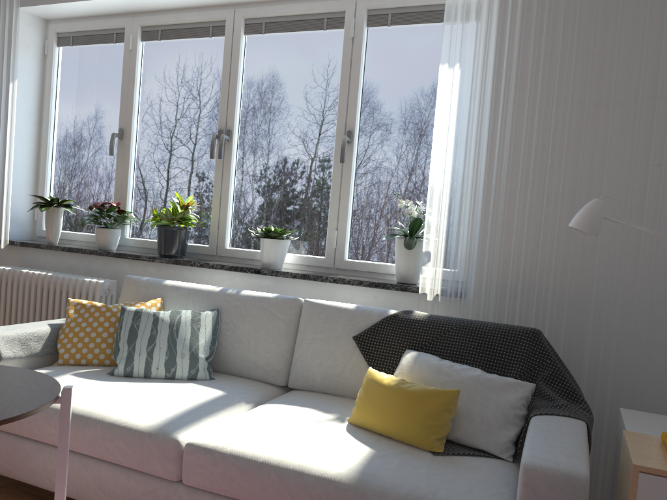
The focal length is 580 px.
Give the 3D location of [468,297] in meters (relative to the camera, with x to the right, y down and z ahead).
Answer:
(0.60, 0.17, 2.59)

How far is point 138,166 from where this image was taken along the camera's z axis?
12.2 ft

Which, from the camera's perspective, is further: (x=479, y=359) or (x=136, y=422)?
(x=479, y=359)

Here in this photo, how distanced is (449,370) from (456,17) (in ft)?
5.13

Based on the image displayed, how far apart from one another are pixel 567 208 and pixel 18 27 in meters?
3.46

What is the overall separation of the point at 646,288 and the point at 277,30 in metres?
2.34

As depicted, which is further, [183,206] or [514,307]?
[183,206]

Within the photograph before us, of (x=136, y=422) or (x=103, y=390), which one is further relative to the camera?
(x=103, y=390)

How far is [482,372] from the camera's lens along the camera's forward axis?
2.10 meters

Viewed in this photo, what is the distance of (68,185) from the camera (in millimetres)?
3935

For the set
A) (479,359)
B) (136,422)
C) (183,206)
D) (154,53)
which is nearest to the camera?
(136,422)

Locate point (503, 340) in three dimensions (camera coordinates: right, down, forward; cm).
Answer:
(67, 32, 227)

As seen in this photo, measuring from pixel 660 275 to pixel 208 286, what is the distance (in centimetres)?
200

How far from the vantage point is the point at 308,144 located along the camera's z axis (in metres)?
3.25

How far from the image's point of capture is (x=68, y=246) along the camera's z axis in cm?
363

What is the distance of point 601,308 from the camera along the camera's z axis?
238cm

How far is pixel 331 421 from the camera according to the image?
2.10m

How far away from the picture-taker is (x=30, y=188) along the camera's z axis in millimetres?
3960

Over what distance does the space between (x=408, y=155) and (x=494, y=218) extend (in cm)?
69

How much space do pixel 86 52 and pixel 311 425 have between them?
312 centimetres

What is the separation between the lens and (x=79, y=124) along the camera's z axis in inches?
153

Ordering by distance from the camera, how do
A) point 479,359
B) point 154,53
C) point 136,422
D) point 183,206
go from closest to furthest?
point 136,422 → point 479,359 → point 183,206 → point 154,53

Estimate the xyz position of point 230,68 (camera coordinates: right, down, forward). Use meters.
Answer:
(-0.61, -1.13, 3.41)
